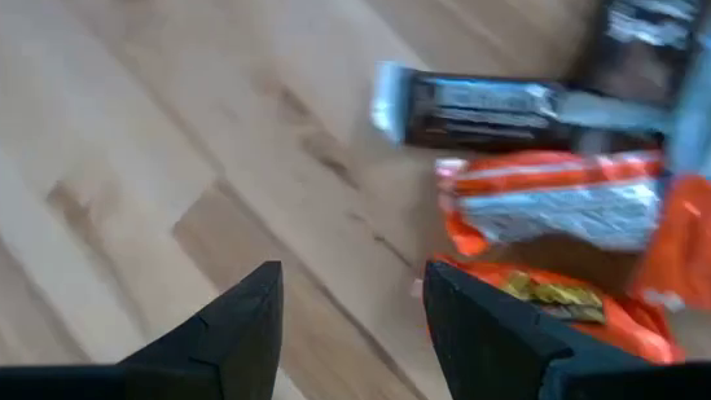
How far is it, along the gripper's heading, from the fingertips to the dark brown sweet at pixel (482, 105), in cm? ~4.8 centimetres
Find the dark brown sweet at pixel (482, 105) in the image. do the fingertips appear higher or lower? lower
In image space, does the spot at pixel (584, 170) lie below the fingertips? no
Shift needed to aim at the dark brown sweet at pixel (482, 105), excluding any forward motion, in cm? right: 4.4 centimetres, up: 3.8 centimetres
